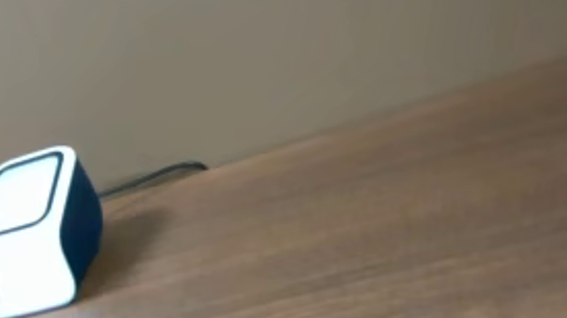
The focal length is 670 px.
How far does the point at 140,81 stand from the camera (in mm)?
605

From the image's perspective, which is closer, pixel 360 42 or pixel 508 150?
pixel 508 150

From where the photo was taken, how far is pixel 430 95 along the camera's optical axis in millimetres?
615

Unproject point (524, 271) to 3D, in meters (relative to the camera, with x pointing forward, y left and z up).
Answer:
(0.372, -0.133, -0.062)

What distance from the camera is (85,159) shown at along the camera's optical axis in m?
0.639

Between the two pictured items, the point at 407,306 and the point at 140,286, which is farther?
the point at 140,286

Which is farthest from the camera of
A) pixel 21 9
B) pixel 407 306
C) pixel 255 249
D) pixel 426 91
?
pixel 426 91

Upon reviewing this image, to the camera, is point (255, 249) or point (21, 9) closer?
point (255, 249)

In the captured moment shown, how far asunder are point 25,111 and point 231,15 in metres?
0.215

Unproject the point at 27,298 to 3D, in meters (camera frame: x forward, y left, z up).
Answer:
(0.498, 0.194, -0.106)

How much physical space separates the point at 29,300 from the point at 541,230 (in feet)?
1.199

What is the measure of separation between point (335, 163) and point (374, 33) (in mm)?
122

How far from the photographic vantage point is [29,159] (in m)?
0.562

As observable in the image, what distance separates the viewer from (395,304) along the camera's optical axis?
385mm

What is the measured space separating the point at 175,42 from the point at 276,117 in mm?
116

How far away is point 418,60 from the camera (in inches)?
23.62

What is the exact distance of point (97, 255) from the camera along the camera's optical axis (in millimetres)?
558

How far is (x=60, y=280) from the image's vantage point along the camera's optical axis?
1.608ft

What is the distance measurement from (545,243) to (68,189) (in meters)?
0.343

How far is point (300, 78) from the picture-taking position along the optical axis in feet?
1.989

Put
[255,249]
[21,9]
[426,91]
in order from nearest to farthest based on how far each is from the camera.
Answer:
[255,249], [21,9], [426,91]

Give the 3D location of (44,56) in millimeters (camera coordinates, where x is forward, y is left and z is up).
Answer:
(592, 215, 92)
